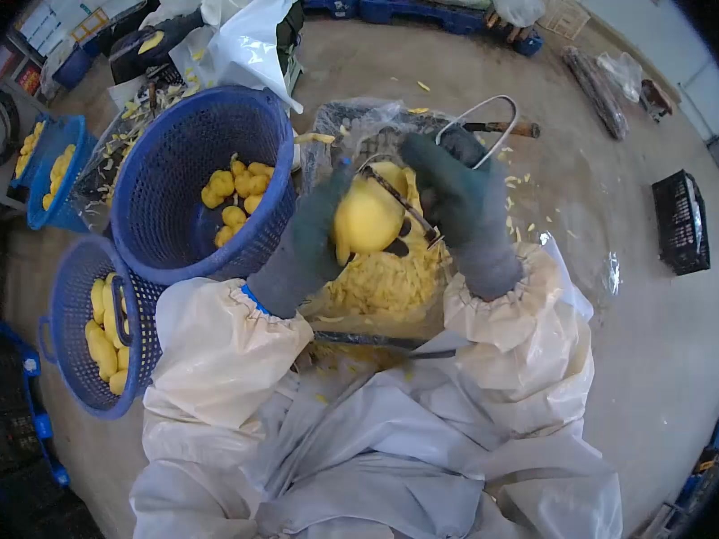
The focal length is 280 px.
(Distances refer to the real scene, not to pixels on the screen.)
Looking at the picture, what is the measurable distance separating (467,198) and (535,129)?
0.335 meters

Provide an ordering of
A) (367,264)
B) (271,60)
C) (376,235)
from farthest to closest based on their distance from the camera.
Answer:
(367,264) > (271,60) > (376,235)

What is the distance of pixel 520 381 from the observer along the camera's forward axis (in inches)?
8.45

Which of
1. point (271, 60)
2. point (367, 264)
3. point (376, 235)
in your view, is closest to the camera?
point (376, 235)

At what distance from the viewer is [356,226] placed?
0.239 m

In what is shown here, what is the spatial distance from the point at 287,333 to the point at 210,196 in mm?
686

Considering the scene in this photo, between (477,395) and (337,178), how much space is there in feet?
0.991

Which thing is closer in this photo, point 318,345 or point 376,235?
point 376,235

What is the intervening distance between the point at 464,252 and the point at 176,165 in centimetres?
76.0

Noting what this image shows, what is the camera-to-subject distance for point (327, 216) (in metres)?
0.225

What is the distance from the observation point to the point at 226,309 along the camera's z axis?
215 millimetres

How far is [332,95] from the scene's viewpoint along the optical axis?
2.774 ft

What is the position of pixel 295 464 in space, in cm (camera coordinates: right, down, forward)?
(-8.9, 27.8, 31.3)

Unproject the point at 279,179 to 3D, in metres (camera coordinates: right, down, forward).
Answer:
(-0.134, -0.153, 0.437)

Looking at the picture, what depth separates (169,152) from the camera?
553 millimetres

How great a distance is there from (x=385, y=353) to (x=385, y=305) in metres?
0.130

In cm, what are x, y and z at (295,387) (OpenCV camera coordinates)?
(-9.2, 17.1, 36.7)

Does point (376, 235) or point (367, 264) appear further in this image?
point (367, 264)

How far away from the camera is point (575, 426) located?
0.185m

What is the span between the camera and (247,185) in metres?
0.707

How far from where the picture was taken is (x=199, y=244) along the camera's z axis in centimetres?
76.6

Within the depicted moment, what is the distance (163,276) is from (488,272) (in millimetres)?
498

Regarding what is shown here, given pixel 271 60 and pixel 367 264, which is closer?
pixel 271 60
